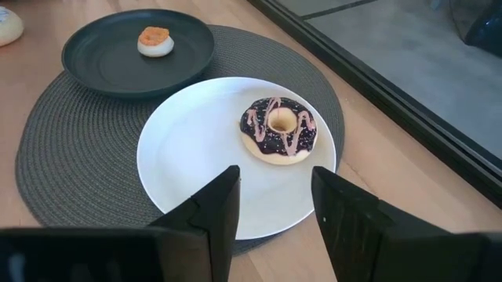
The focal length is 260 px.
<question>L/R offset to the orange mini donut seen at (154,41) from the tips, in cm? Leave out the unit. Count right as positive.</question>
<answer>-14.1</answer>
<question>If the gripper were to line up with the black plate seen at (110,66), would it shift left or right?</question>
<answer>left</answer>
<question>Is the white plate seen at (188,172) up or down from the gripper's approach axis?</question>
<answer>down</answer>
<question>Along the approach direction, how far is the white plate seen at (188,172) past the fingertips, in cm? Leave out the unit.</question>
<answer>12.3</answer>
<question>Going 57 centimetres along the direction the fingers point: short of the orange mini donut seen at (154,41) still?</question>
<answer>No</answer>
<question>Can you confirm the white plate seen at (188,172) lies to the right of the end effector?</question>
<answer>No</answer>
